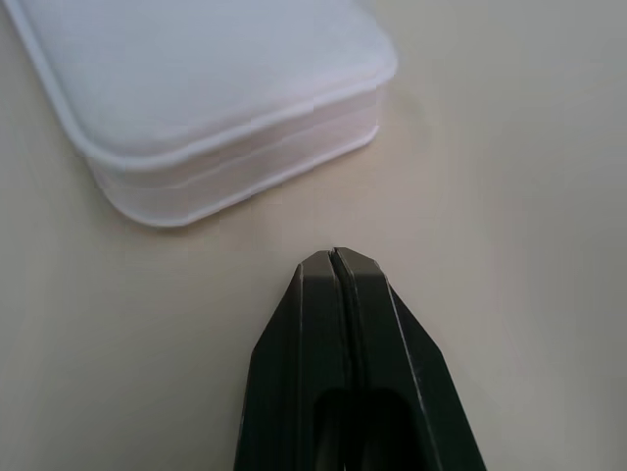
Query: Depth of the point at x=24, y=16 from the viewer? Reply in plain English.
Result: The camera is 9 centimeters from the point at x=24, y=16.
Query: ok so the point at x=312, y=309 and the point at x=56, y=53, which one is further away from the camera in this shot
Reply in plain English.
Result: Looks like the point at x=56, y=53.
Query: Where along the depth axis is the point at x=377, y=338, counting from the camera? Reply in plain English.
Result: About 6 centimeters.
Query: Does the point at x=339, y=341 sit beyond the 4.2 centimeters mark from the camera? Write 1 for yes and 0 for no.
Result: 1
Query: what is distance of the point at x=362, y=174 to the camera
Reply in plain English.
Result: Roughly 11 centimeters.
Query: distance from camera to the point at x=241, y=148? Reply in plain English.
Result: Estimated at 9 centimeters.
